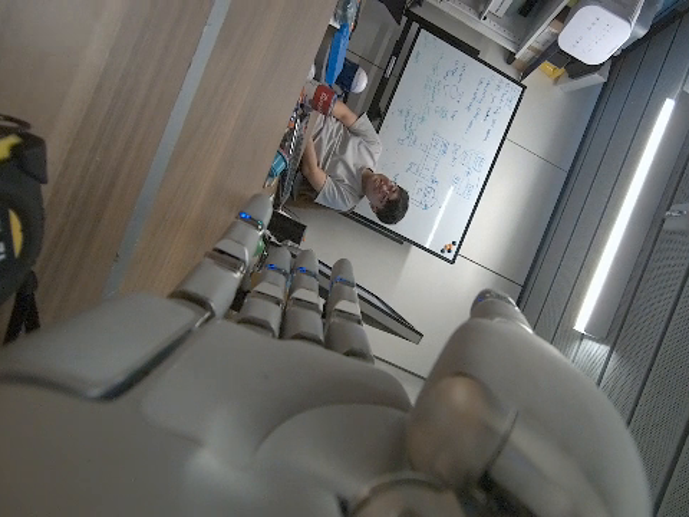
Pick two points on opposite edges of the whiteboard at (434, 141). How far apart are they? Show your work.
True span ≈ 76.9 cm
Edge pixels: (376, 118), (493, 166)
Apparent span = sqrt((493 - 376)^2 + (166 - 118)^2) = 126 px
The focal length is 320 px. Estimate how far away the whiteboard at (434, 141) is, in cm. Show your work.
Depth = focal length * true span / apparent span = 320 * 76.9 / 126 = 195.3 cm
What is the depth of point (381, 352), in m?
2.143
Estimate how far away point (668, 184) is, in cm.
154.8
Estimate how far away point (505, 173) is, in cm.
219.2
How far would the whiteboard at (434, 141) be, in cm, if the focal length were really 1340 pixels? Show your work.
Depth = focal length * true span / apparent span = 1340 * 76.9 / 126 = 817.8 cm
